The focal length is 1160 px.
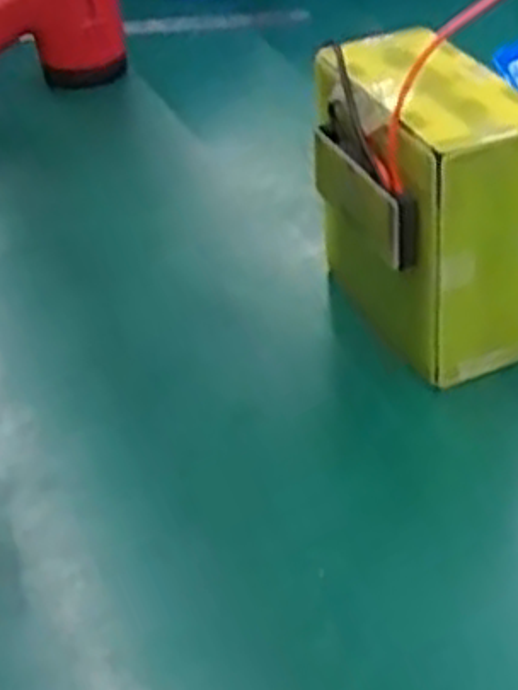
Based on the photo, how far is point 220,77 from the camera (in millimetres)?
960

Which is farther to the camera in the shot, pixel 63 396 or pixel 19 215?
pixel 19 215

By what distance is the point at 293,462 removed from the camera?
59.4 cm

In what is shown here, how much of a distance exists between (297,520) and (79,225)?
298 millimetres

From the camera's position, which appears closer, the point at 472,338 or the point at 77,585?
the point at 77,585

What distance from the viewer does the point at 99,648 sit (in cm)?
49.8

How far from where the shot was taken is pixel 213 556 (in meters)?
0.54

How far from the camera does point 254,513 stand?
0.56 m

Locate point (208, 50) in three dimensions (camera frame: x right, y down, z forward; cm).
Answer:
(-4.3, -25.3, 99.2)

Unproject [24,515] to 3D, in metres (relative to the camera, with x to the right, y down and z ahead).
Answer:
(-0.110, 0.080, 0.562)

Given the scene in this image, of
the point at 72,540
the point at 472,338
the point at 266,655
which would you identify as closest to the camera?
the point at 266,655

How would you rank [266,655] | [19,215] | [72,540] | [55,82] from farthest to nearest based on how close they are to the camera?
[55,82], [19,215], [72,540], [266,655]

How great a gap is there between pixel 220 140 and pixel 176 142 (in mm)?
35

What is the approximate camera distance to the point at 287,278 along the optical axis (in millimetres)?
723

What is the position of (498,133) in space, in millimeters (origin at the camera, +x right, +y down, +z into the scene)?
(114, -101, 544)

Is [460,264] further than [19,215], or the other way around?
[19,215]

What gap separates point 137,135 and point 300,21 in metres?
0.23

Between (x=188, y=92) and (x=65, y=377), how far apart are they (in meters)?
0.38

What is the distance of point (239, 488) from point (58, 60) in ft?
1.52

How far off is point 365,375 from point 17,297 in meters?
0.21

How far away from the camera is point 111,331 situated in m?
0.67

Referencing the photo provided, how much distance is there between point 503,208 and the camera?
0.57 meters

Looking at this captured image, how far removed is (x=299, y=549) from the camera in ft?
1.79
